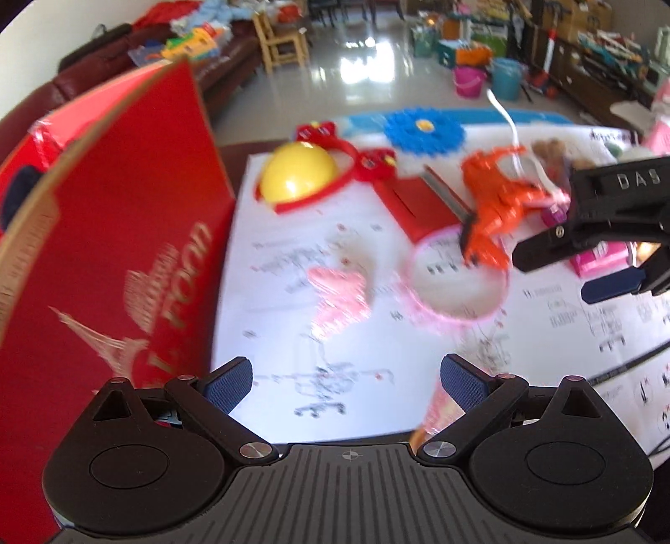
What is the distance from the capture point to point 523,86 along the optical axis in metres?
1.52

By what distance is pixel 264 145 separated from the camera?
527mm

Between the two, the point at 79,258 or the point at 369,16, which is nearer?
the point at 79,258

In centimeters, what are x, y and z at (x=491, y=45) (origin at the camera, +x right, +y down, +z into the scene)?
(117.8, -194.8, 178.6)

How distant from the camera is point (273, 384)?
24.9cm

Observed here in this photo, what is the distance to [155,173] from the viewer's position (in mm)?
212

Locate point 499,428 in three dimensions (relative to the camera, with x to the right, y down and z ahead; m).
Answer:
(0.042, 0.039, 0.072)

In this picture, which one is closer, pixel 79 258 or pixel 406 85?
pixel 79 258

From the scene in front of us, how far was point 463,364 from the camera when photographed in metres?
0.12

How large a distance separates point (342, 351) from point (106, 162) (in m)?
0.24

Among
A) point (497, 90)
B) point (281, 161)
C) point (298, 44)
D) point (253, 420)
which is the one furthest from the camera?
point (298, 44)

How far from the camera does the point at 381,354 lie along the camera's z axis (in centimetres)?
25.7

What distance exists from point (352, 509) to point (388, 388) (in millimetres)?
202

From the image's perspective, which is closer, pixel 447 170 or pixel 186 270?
pixel 186 270

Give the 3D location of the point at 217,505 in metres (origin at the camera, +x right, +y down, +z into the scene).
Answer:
(-0.023, 0.040, 0.042)

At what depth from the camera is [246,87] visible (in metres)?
2.05

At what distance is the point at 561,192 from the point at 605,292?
132mm

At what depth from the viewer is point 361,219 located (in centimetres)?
34.8

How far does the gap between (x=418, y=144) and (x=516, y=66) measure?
1757 millimetres

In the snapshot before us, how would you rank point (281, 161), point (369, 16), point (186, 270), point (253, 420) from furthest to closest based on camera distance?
point (369, 16)
point (281, 161)
point (186, 270)
point (253, 420)

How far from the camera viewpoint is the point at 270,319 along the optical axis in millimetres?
285

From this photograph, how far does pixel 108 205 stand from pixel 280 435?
215 mm

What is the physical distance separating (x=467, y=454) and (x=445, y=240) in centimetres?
28.2
